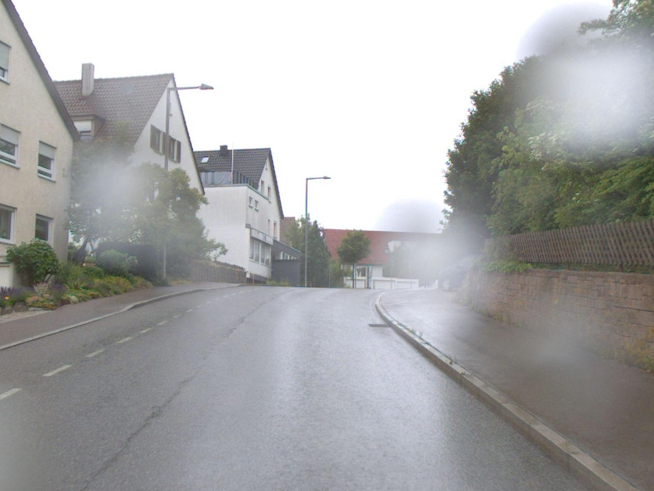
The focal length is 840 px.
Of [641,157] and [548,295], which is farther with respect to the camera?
[548,295]

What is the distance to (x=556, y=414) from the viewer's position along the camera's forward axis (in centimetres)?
785

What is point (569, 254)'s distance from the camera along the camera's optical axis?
14.8 metres

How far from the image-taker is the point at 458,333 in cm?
1648

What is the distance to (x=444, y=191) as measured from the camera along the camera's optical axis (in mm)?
39991

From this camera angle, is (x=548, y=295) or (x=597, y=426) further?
(x=548, y=295)

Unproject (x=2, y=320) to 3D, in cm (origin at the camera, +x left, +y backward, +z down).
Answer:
(717, -1838, 158)

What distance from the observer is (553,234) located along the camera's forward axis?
15.7m

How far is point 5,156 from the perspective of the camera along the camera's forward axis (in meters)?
29.0

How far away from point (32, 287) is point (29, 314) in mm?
5539

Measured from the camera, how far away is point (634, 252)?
11.8 metres

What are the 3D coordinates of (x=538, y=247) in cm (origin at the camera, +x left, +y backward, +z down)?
(-425, -1685, 3)

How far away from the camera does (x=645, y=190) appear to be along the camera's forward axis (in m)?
12.9

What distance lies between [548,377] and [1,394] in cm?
638

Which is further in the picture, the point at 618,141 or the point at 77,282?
the point at 77,282

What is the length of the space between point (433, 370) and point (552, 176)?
7.93 metres

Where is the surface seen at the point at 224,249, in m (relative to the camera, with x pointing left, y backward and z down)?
(5.97, -48.69, 0.24)

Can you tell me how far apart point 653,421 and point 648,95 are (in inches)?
270

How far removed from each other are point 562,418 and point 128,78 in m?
44.5

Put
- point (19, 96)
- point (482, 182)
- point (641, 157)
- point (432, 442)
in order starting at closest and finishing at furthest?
point (432, 442) → point (641, 157) → point (19, 96) → point (482, 182)

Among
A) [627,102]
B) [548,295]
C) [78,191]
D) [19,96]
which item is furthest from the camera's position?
[78,191]

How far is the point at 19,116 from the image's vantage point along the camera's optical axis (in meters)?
29.7

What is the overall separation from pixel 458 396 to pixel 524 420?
1836mm
